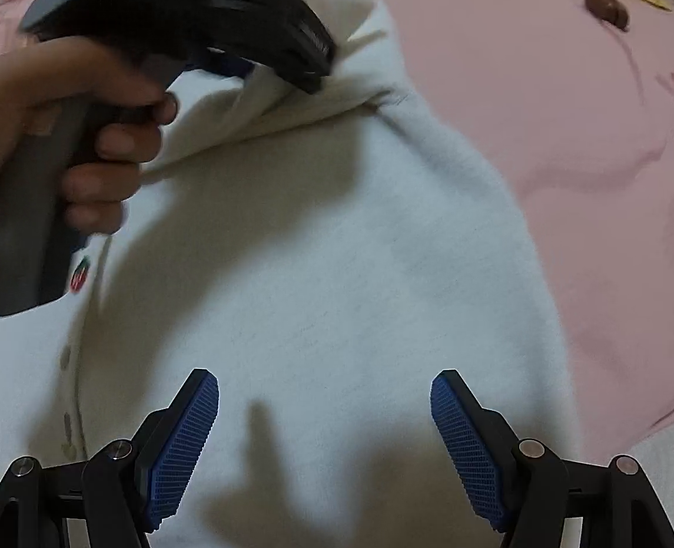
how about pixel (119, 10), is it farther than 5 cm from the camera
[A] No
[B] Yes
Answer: [B] Yes
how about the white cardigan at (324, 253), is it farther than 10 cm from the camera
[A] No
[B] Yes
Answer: [B] Yes
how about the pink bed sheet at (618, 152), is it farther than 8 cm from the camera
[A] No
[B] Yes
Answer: [B] Yes
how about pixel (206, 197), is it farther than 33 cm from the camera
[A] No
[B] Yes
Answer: [A] No
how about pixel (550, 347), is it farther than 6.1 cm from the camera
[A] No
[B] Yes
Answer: [B] Yes
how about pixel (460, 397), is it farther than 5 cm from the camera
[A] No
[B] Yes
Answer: [B] Yes
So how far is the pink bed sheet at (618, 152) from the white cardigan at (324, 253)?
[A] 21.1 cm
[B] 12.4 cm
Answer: [A] 21.1 cm
